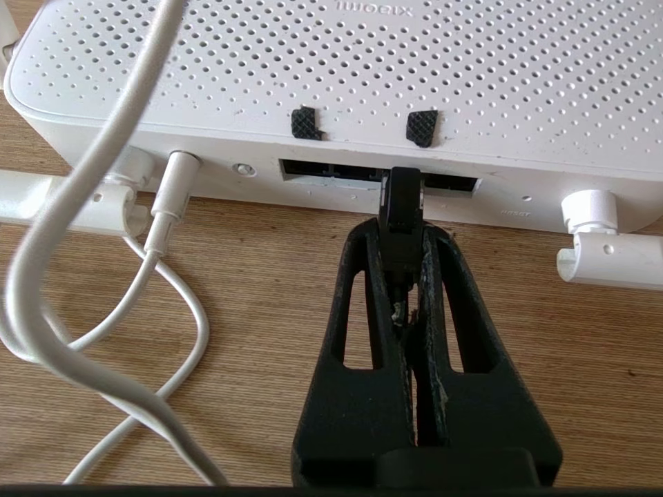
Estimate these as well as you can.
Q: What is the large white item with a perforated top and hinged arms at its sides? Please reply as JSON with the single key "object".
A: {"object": "router"}
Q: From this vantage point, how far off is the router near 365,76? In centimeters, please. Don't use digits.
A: thirteen centimetres
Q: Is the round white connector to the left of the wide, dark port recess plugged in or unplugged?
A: Plugged in
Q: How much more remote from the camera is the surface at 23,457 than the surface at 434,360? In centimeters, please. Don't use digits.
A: five centimetres
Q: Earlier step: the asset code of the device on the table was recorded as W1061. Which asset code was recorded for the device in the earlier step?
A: The recorded asset code was W1061.
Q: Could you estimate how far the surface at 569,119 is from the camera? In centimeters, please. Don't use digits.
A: twelve centimetres
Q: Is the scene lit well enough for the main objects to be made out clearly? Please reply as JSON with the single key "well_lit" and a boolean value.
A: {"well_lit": true}
